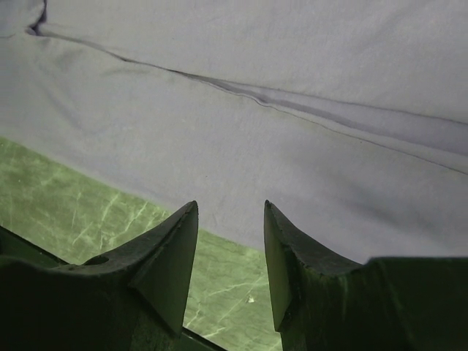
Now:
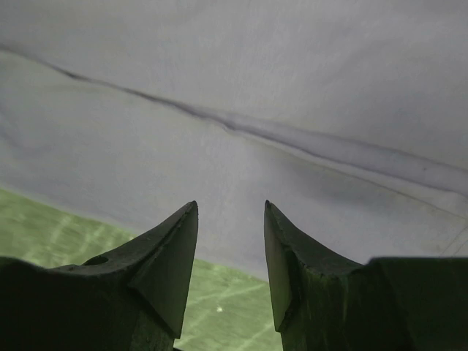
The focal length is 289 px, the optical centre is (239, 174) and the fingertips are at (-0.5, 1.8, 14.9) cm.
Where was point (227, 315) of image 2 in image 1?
[259, 308]
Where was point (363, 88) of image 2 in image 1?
[404, 52]
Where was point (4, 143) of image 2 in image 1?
[70, 125]
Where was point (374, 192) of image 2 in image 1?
[421, 169]
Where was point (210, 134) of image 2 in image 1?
[244, 109]
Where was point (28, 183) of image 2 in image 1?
[87, 163]
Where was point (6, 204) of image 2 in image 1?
[69, 183]
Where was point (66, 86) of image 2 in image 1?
[120, 70]
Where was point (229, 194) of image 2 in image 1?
[263, 171]
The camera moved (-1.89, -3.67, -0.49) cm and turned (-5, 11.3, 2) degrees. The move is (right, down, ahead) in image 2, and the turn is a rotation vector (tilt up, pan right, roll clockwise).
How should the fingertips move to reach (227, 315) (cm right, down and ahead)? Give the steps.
Match in image 1: (259, 308)
Lens distortion: small
With the camera's turn undone = (259, 308) rotated by (5, -11.3, -2) degrees = (206, 279)
Parallax in y = 279 - 315 = -36 px
Pixels from centre = 279 - 174 = 105 px
Depth = (focal length * move down - pixels from centre * move ahead) / parallax = (289 * (-3.67) - 105 * (-0.49)) / (-36) = (-1060.63 - (-51.45)) / (-36) = -1009.18 / (-36) = 28.0 cm
Right of the camera: about -1.3 cm
Down from the camera: about 13.9 cm
From the fingertips = (right, down, depth) - fingertips = (-1.3, 13.9, 28.0) - (-0.5, 1.8, 14.9) = (-0.8, 12.1, 13.1) cm
Between the fingers? no
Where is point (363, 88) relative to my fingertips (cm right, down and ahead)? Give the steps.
Match in image 1: (404, 52)
Lens distortion: small
With the camera's turn undone = (404, 52) rotated by (5, -11.3, -2) degrees = (336, 29)
Parallax in y = 29 - 88 = -59 px
Pixels from centre = 29 - 174 = -145 px
Depth = (focal length * move down - pixels from centre * move ahead) / parallax = (289 * (-3.67) - (-145) * (-0.49)) / (-59) = (-1060.63 - 71.05) / (-59) = -1131.68 / (-59) = 19.2 cm
Right of the camera = (x - centre x) * depth / focal length = (363 - 239) * 19.2 / 289 = 8.2 cm
Down from the camera = (y - centre y) * depth / focal length = (88 - 174) * 19.2 / 289 = -5.7 cm
From the fingertips = (right, down, depth) - fingertips = (8.2, -5.7, 19.2) - (-0.5, 1.8, 14.9) = (8.7, -7.5, 4.3) cm
Between the fingers? no
